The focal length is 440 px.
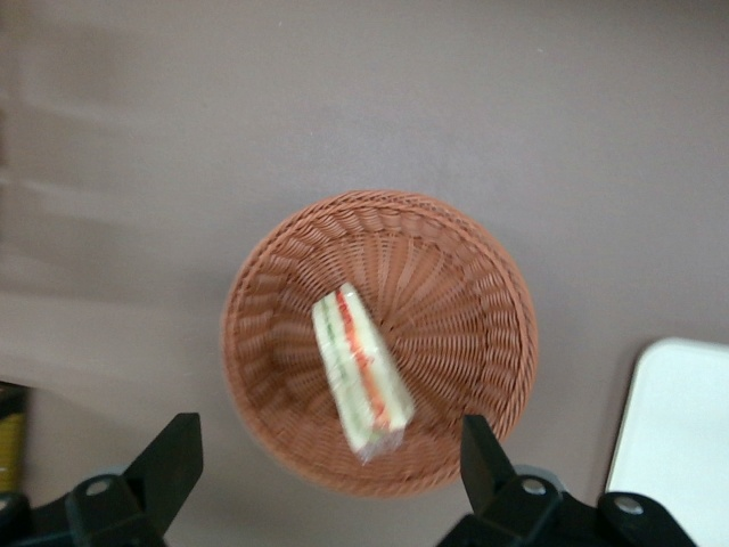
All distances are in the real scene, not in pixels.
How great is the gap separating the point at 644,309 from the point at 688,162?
0.15 m

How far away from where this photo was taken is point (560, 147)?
0.43 metres

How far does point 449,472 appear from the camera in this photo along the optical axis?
419 millimetres

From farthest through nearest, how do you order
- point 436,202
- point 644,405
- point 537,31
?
point 644,405 → point 537,31 → point 436,202

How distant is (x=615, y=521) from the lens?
91mm

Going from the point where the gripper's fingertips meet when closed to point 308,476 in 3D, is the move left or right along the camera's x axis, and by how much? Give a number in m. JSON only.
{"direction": "left", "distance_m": 0.046}

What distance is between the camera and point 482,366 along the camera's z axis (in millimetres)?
448

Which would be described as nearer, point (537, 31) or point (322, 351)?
point (322, 351)

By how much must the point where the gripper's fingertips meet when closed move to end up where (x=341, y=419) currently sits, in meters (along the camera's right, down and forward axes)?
(-0.016, 0.095, 0.299)

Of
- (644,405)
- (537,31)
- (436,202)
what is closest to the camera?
(436,202)

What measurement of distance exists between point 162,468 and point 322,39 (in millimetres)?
420

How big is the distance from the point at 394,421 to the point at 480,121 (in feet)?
0.96

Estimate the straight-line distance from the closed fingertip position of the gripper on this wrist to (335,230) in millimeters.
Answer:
280

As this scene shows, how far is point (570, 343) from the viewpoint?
0.45 m

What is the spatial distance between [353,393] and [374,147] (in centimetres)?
23.8

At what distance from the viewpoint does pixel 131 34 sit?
0.43m

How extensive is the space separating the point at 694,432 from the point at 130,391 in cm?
60.1

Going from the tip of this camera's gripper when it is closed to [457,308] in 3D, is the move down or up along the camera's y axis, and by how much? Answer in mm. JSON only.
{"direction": "up", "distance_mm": 24}

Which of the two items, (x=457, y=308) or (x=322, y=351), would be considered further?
(x=457, y=308)

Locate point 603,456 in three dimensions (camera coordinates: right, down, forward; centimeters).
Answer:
(25.1, 18.9, 46.8)

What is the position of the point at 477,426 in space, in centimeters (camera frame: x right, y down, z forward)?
(3.4, 4.5, 13.5)

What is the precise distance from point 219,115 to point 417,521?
47.8 cm

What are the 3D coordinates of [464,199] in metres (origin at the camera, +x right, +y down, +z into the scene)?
(0.096, -0.079, 0.440)

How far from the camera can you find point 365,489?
0.43 m

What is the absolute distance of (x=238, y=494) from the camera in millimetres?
488

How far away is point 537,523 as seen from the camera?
0.299 ft

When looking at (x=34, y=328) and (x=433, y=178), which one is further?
(x=34, y=328)
